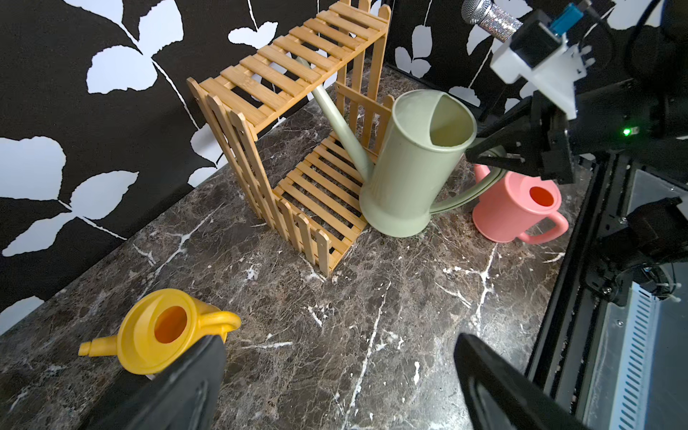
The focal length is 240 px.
Q: Do you see a pink can anywhere? Return JSON.
A: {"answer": true}
Q: Where in the image do you see a shelf rack, and how far from the camera (in centimetres)? Return JSON.
A: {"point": [298, 66], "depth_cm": 31.4}
Q: Identify the one closer to the camera: the yellow can or the point at (615, 319). Return JSON.
A: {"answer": "yellow can"}
Q: Tell me the distance from the camera to the pale green watering can. (in centimetres) Return JSON.
A: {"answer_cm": 33.1}
